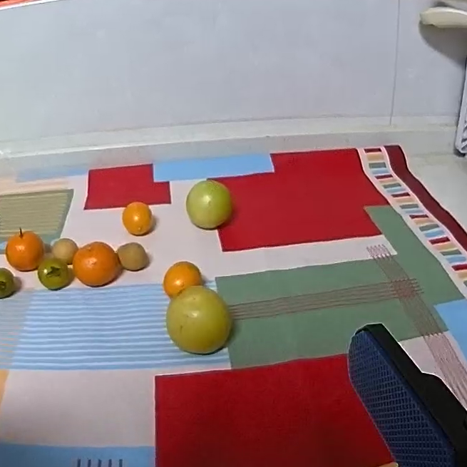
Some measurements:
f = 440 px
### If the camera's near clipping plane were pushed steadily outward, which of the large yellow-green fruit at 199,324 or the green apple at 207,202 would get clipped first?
The large yellow-green fruit.

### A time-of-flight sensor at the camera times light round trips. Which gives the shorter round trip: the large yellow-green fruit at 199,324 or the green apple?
The large yellow-green fruit.

